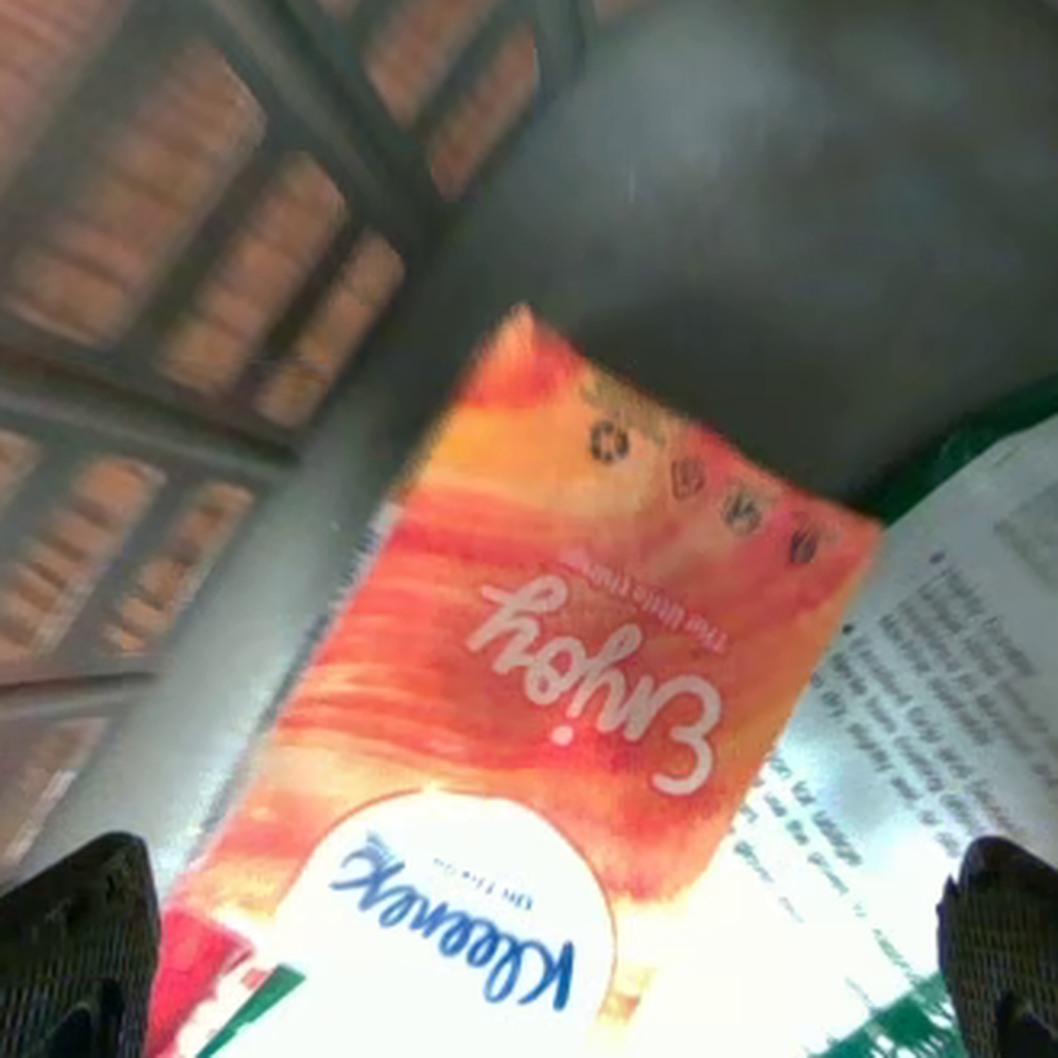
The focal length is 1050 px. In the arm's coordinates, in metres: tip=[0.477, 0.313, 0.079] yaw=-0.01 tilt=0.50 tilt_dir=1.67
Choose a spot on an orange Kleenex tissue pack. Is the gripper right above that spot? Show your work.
Orange Kleenex tissue pack: at (583, 718)
Going straight down, the gripper lands at: (544, 835)
Gap right in the image ≈ 0.004 m
Gap up in the image ≈ 0.013 m
Image right, in the arm's axes = (cos(yaw), sin(yaw)) = (cos(-0.01), sin(-0.01)) = (1.000, -0.010)
Image up, in the arm's axes = (-sin(yaw), cos(yaw)) = (0.010, 1.000)
Move = gap right · image right + gap up · image up = 0.004 · (1.000, -0.010) + 0.013 · (0.010, 1.000) = (0.004, 0.013) m
New position = tip + move = (0.477, 0.313) + (0.004, 0.013) = (0.481, 0.326) m
Distance to move = √(0.004² + 0.013²) = 0.014 m
Lined up (within 0.02 m)? 0.014 < 0.02, so yes
